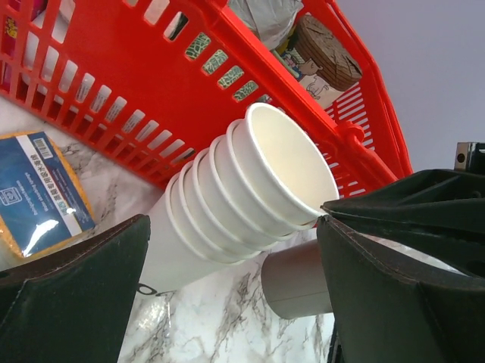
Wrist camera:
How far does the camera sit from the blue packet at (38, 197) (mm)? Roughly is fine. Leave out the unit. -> 248
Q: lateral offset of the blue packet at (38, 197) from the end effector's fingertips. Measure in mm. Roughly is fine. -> 168 to the left
